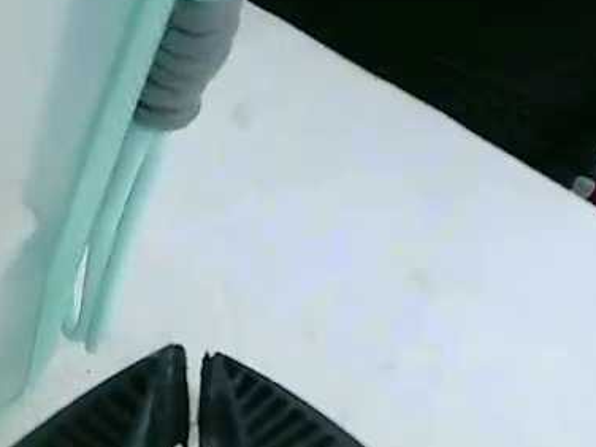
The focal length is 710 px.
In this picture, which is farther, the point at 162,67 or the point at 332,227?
the point at 332,227

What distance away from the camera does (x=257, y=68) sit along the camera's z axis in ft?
1.409

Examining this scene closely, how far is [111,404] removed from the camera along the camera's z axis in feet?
0.370

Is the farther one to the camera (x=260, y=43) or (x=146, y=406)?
(x=260, y=43)

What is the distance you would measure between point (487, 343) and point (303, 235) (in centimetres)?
10.2

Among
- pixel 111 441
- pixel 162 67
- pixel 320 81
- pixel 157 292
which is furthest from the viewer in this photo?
pixel 320 81

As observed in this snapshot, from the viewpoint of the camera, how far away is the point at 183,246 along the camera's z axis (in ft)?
1.053

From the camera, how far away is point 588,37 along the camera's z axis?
0.596m

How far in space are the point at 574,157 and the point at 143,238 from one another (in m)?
0.482

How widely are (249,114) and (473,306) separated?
0.157 metres

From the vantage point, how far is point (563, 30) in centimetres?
60.0

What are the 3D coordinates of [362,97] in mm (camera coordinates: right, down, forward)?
(39, -77, 447)

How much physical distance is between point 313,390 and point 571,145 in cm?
45.8

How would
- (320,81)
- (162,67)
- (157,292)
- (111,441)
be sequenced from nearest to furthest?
(111,441) < (162,67) < (157,292) < (320,81)

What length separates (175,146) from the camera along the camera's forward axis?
361mm

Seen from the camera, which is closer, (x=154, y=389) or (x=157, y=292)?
(x=154, y=389)

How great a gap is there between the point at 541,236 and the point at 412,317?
0.120 m

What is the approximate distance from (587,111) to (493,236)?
293 millimetres

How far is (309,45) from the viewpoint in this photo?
1.525 feet

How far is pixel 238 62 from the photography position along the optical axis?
0.426 meters

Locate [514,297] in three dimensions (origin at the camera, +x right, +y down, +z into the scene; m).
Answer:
(0.111, 0.038, 0.379)

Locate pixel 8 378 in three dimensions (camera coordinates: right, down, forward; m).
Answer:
(-0.094, 0.050, 0.224)

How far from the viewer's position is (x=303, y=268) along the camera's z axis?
1.112 feet
